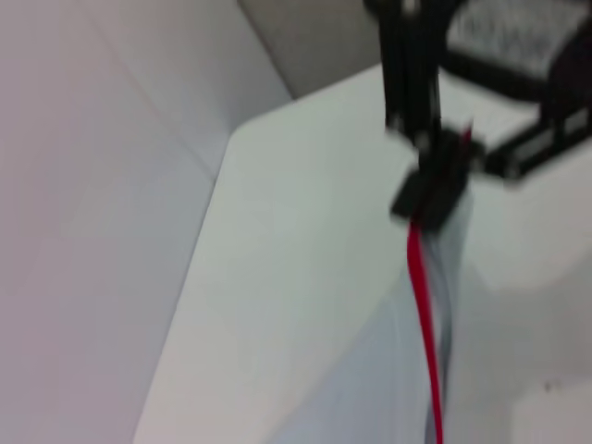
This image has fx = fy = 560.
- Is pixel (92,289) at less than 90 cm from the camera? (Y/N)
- Y
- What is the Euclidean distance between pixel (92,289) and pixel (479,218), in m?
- 0.299 m
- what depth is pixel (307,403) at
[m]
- 0.387 m
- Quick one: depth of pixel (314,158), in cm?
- 57.1 cm
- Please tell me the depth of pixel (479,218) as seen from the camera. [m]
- 0.417 m
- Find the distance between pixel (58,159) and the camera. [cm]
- 43.6 cm
